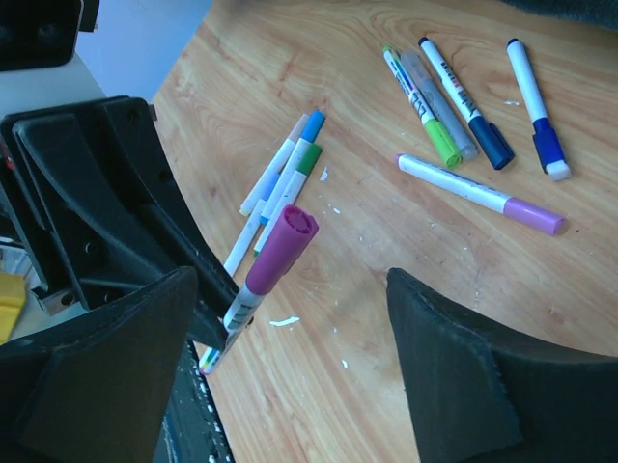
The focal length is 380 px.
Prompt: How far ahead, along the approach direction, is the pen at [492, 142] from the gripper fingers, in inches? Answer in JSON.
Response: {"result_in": 4.7}

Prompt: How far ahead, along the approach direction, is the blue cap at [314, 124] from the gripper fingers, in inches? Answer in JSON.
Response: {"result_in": 9.2}

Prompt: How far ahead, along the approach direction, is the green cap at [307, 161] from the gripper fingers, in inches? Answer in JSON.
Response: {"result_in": 7.9}

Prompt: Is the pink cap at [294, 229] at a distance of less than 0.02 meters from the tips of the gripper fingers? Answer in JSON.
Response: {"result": false}

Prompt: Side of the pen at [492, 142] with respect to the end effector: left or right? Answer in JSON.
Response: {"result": "right"}

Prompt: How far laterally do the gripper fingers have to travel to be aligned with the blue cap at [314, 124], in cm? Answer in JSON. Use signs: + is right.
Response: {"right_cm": 1.4}

